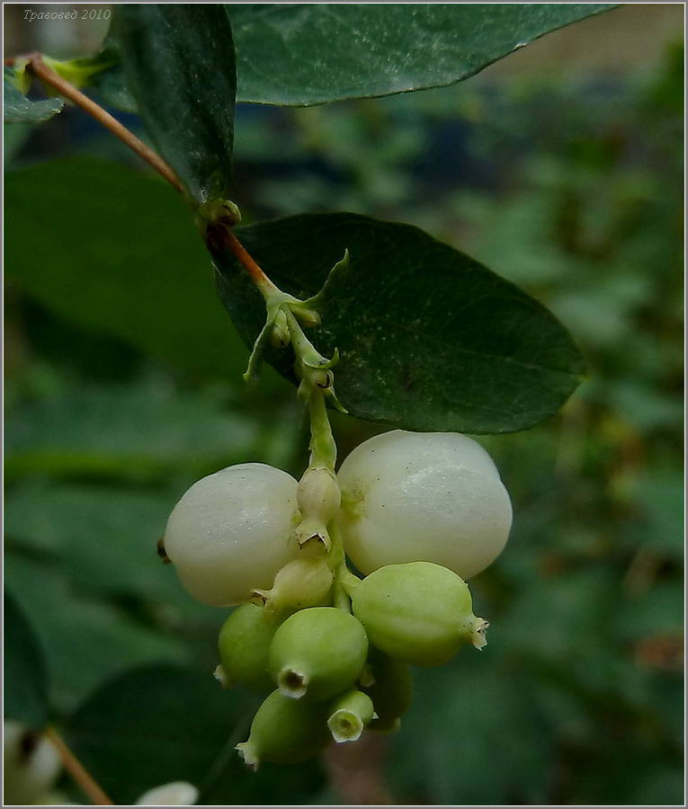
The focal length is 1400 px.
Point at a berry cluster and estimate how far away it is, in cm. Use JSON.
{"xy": [323, 600], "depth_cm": 8.7}
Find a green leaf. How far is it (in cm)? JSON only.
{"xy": [368, 49], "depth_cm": 10.2}
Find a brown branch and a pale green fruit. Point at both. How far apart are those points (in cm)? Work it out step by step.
Brown branch: pixel (150, 158), depth ≈ 9.8 cm
Pale green fruit: pixel (423, 502), depth ≈ 8.9 cm
Gap in the image plane ≈ 3.0 cm
Depth gap = 9.8 − 8.9 = 0.9 cm
Total distance = √(gap in the image plane² + depth gap²) = √(3.0² + 0.9²) = 3.1 cm
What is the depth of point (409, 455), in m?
0.091
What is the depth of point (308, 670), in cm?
8.0
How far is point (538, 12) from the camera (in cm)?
9.7
